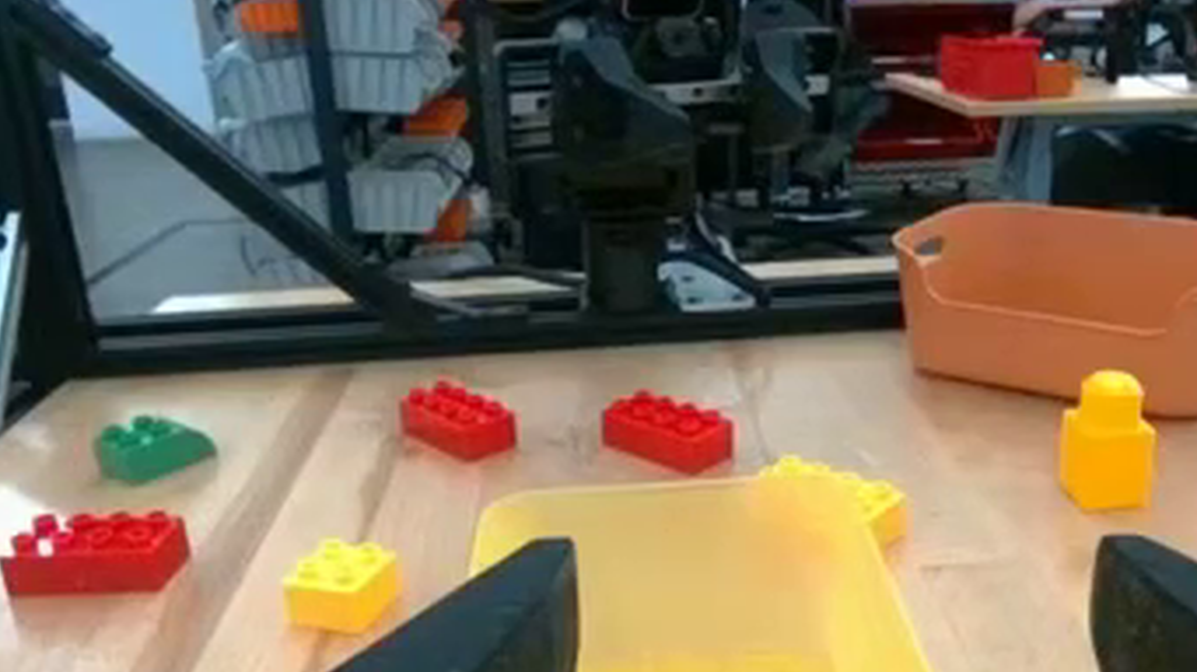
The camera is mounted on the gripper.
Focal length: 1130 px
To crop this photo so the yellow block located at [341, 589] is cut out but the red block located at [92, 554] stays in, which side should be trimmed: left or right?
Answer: Right.
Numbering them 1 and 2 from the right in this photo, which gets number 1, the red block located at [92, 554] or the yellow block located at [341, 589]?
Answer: The yellow block.
